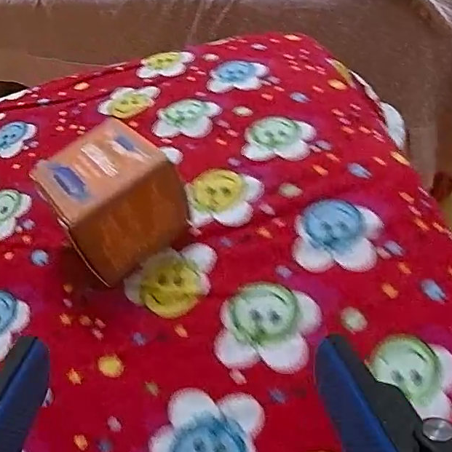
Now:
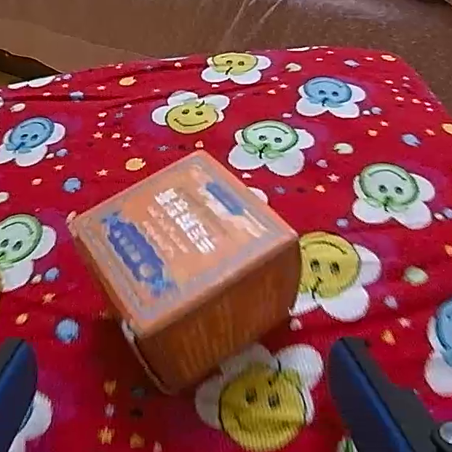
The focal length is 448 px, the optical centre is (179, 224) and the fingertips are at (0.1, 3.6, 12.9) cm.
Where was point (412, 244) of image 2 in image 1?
[289, 170]
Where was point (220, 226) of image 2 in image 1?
[120, 159]
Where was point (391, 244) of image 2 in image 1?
[272, 171]
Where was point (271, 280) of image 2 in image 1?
[156, 188]
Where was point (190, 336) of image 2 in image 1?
[107, 229]
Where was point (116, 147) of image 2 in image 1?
[73, 134]
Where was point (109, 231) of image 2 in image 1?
[54, 173]
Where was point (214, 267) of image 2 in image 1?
[115, 181]
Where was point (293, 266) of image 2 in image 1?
[174, 180]
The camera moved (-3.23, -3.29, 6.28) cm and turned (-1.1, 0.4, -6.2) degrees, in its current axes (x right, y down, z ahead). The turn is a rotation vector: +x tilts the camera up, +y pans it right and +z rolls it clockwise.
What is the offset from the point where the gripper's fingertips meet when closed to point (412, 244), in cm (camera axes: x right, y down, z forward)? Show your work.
In image 1: (289, 170)
Lens distortion: too large to triangulate
Depth ≈ 15.3 cm
Right of the camera ≈ 8.8 cm
Down from the camera ≈ 0.8 cm
From the fingertips = (right, down, depth) - fingertips = (8.8, 0.8, 15.3) - (0.1, 3.6, 12.9) = (8.7, -2.8, 2.4) cm
Would the fingertips close on that exact spot? no
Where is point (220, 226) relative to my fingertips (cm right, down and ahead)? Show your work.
In image 1: (120, 159)
Lens distortion: small
With the camera's turn undone = (120, 159) rotated by (1.1, -0.4, 6.2) degrees = (124, 144)
Disparity in x = 124 - 220 = -96 px
Pixels from centre = 124 - 179 = -55 px
Depth = (focal length * move right - pixels from centre * move ahead) / disparity = (448 * (-3.23) - (-55) * 6.28) / (-96) = (-1447.04 - (-345.4)) / (-96) = -1101.64 / (-96) = 11.5 cm
Right of the camera = (x - centre x) * depth / focal length = (220 - 179) * 11.5 / 448 = 1.1 cm
Down from the camera = (y - centre y) * depth / focal length = (226 - 224) * 11.5 / 448 = 0.1 cm
From the fingertips = (right, down, depth) - fingertips = (1.1, 0.1, 11.5) - (0.1, 3.6, 12.9) = (1.0, -3.5, -1.4) cm
Would the fingertips close on that exact spot? no
